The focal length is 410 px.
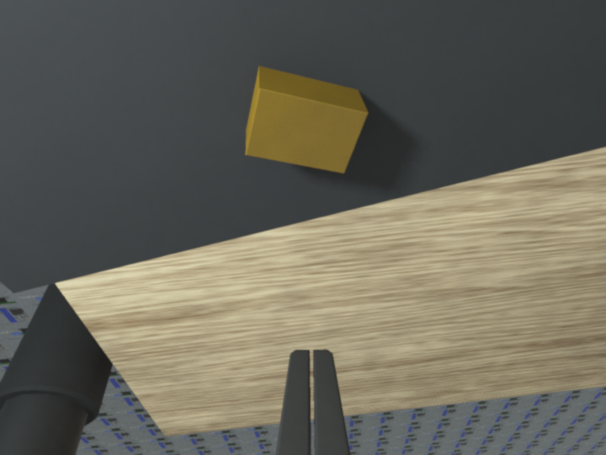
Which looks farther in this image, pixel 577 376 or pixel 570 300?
pixel 577 376

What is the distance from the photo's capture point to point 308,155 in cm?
20.8

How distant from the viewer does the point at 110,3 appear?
18.0 centimetres

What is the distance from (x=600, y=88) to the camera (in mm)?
228

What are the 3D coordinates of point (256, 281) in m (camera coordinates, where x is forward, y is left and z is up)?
(0.311, 0.036, -0.041)

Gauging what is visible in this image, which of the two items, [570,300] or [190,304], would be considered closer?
[190,304]

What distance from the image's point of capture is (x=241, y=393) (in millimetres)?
427

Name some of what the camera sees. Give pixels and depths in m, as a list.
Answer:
- block [304, 120]: 0.195 m

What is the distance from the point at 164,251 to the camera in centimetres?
28.2

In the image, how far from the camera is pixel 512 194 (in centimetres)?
27.5

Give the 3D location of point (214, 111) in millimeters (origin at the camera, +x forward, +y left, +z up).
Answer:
(218, 48, 62)

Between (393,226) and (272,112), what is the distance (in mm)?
134

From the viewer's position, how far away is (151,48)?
0.194m

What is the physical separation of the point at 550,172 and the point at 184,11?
239 mm

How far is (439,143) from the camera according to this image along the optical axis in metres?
0.243

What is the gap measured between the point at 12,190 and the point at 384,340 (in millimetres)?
314

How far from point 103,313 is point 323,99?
0.810ft

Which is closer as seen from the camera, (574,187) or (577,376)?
(574,187)
